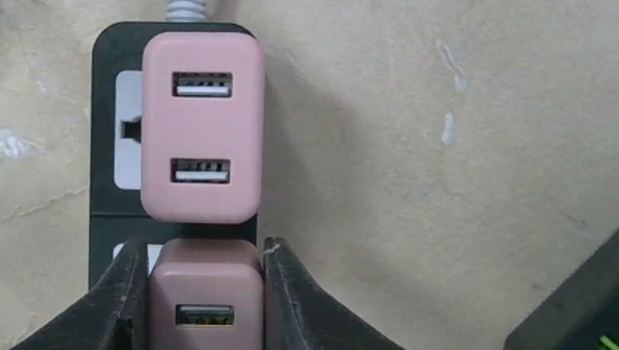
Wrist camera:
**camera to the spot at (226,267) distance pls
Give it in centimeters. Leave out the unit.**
12.6

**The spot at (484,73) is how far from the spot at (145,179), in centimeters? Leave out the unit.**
11.2

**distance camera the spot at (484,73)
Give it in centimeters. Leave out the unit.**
19.1

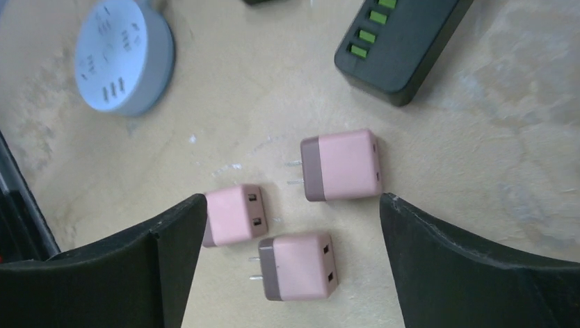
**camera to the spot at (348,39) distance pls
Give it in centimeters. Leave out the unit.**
17.9

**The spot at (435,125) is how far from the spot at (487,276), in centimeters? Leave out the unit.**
13.6

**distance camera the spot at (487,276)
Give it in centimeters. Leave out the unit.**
6.5

